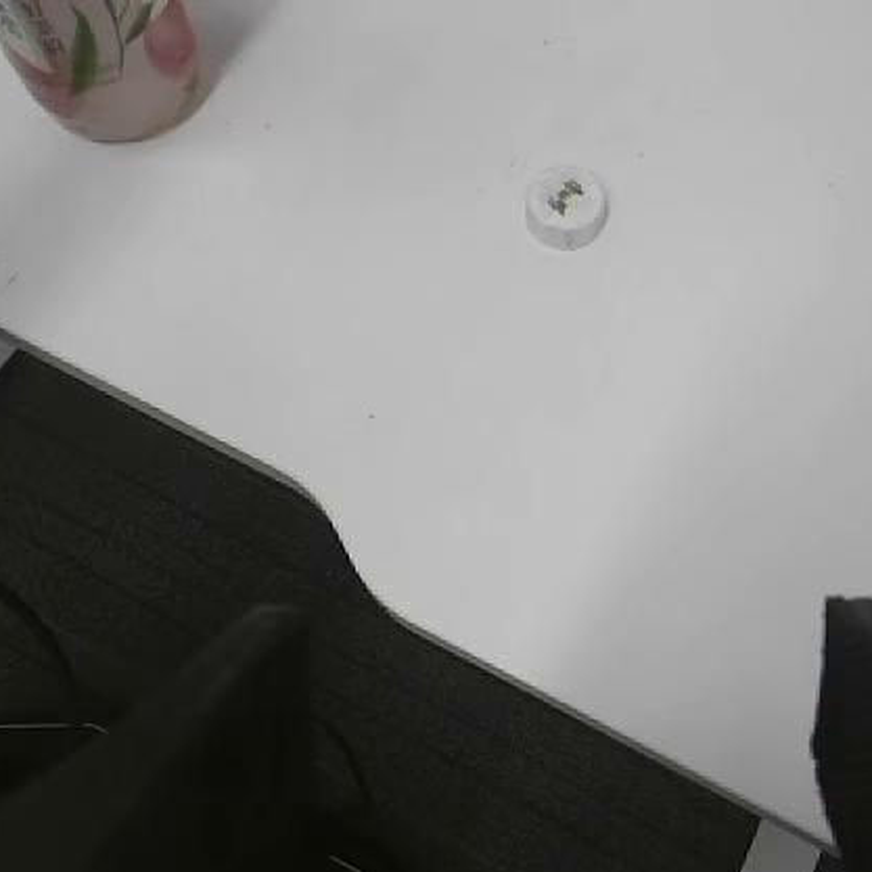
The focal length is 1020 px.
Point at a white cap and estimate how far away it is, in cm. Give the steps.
Location: (565, 199)
Endpoints: (528, 209), (607, 209)
Apparent size = 607 - 528 = 79 px
Actual size ≈ 2.9 cm
Depth = focal length · actual size / apparent size = 1020 · 2.9 / 79 = 37.4 cm
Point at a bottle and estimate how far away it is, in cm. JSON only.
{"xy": [109, 63], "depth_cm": 35.9}
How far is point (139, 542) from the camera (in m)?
1.121
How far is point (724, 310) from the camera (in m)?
0.376
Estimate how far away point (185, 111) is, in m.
0.396
